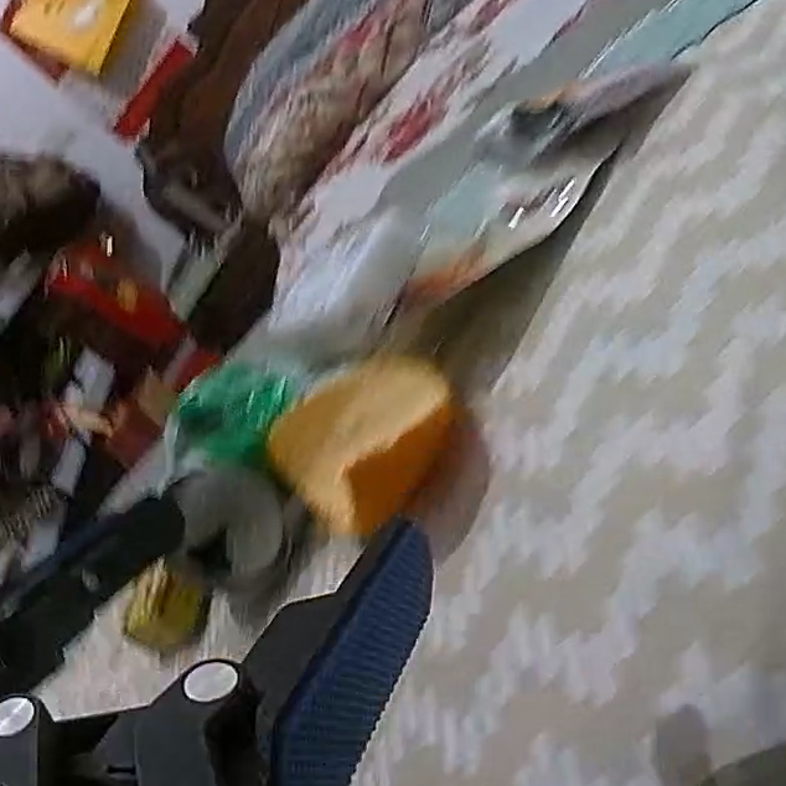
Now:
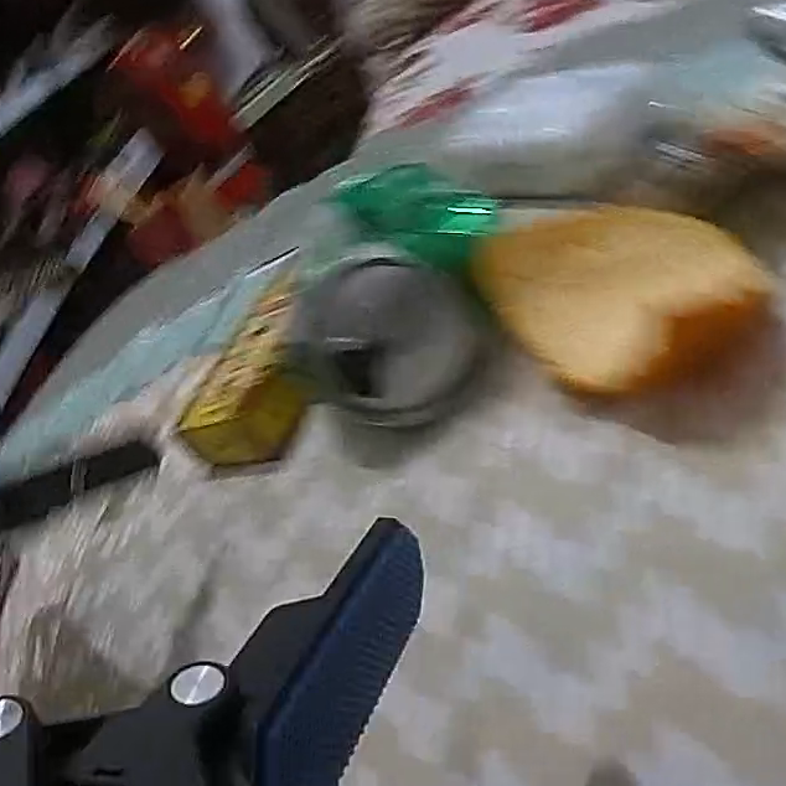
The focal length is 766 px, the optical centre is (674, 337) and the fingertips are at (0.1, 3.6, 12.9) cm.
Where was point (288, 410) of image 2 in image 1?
[196, 595]
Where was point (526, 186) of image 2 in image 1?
[325, 353]
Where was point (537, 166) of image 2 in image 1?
[328, 335]
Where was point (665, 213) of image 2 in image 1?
[400, 362]
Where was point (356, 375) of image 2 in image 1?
[219, 560]
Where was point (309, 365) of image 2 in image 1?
[181, 564]
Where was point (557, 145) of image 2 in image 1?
[337, 313]
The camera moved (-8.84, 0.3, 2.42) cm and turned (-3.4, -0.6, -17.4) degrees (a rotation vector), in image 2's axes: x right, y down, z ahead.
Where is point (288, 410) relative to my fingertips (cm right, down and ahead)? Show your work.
Match in image 1: (196, 595)
Lens distortion: too large to triangulate
Depth by eye: about 26.9 cm
Right of the camera: about -15.0 cm
Down from the camera: about 2.8 cm
From the fingertips = (right, down, depth) - fingertips = (-15.0, 2.8, 26.9) - (0.1, 3.6, 12.9) = (-15.1, -0.8, 14.0) cm
Between the fingers? no
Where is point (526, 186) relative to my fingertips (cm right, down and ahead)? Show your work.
Match in image 1: (325, 353)
Lens distortion: too large to triangulate
Depth by eye: about 31.3 cm
Right of the camera: about -6.2 cm
Down from the camera: about -6.3 cm
From the fingertips = (right, down, depth) - fingertips = (-6.2, -6.3, 31.3) - (0.1, 3.6, 12.9) = (-6.3, -9.9, 18.4) cm
Between the fingers? no
